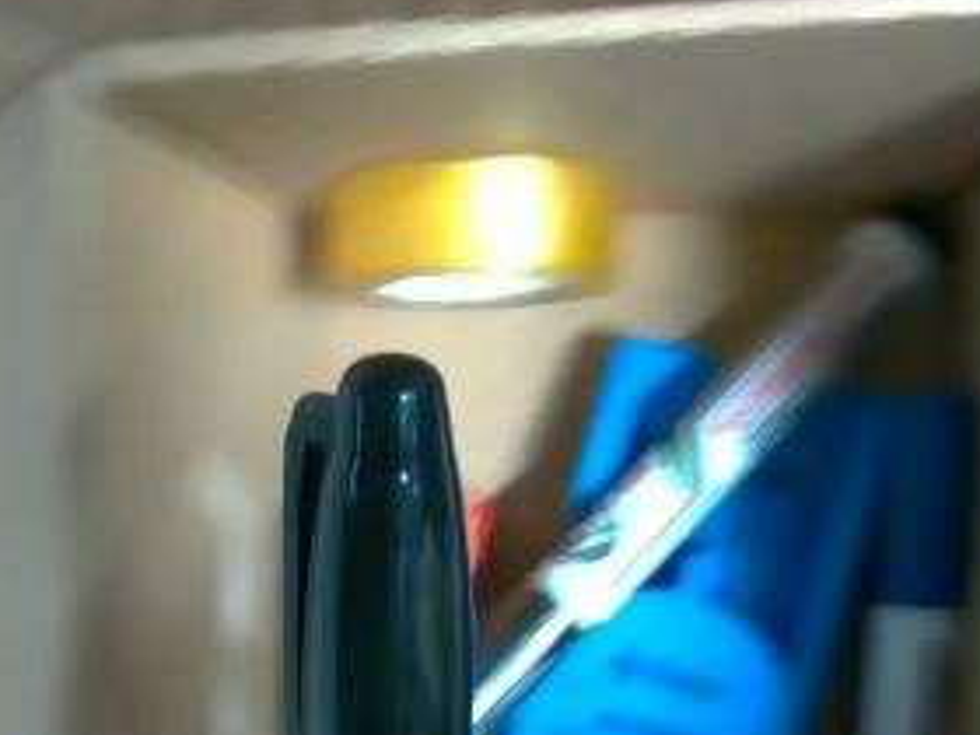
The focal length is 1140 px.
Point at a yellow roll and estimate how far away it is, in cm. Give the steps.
Pixel: (463, 229)
Edges: (320, 229), (610, 229)
Size in the image = 610 - 320 = 290 px
True size: about 5.4 cm
Depth = focal length * true size / size in the image = 1140 * 5.4 / 290 = 21.2 cm
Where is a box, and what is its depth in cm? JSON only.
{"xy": [19, 334], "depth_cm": 18.4}
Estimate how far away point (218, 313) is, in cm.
20.7
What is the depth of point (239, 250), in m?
0.213
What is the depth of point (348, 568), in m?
0.087
